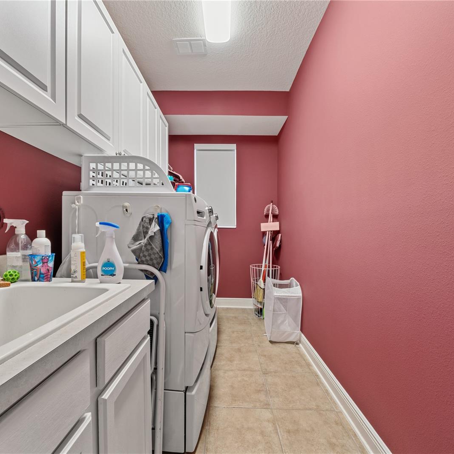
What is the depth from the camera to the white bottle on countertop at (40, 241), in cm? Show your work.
Edge pixels: (41, 230), (41, 254)
Actual size parallel to the image plane ≈ 10.2 cm
Size in the image = 254 − 230 = 24 px
Focal length ≈ 260 px
Distance from the camera = focal length × actual size / size in the image = 260 × 10.2 / 24 = 110.5 cm
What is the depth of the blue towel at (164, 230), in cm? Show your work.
Edge pixels: (164, 212), (166, 272)
Actual size parallel to the image plane ≈ 28.1 cm
Size in the image = √((166 − 164)² + (272 − 212)²) = 60 px
Distance from the camera = focal length × actual size / size in the image = 260 × 28.1 / 60 = 121.8 cm
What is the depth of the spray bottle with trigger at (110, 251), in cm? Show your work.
Edge pixels: (109, 222), (111, 283)
Actual size parallel to the image plane ≈ 24.3 cm
Size in the image = √((111 − 109)² + (283 − 222)²) = 61 px
Distance from the camera = focal length × actual size / size in the image = 260 × 24.3 / 61 = 103.6 cm
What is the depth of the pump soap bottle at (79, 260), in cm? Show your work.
Edge pixels: (78, 233), (78, 281)
Actual size parallel to the image plane ≈ 19.3 cm
Size in the image = 281 − 233 = 48 px
Distance from the camera = focal length × actual size / size in the image = 260 × 19.3 / 48 = 104.5 cm
